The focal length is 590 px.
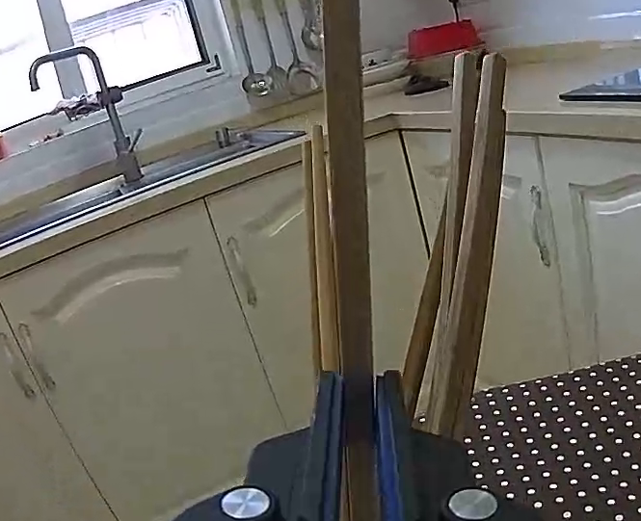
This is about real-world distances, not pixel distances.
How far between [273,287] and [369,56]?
2.554 ft

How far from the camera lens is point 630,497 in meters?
0.26

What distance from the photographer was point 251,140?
1389 mm

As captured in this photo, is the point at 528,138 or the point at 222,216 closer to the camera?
the point at 528,138

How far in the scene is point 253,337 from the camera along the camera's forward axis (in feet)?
3.79

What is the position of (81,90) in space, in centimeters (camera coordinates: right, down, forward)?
(-66.2, -46.1, 149.5)

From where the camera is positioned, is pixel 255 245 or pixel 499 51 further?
pixel 499 51

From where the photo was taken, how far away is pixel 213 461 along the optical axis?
46.17 inches

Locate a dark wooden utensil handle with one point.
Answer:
(348, 147)

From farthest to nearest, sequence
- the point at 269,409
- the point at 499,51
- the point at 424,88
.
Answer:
the point at 499,51 > the point at 424,88 > the point at 269,409

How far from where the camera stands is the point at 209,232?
42.42 inches

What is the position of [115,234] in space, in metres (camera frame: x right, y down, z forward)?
(-0.363, -0.044, 1.008)

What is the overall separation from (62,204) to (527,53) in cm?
126.3

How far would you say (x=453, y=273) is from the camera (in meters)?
0.18

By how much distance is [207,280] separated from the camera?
1.09 metres

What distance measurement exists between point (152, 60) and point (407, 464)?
67.45 inches

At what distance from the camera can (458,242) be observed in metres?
0.18

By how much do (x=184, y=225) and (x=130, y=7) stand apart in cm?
88.2
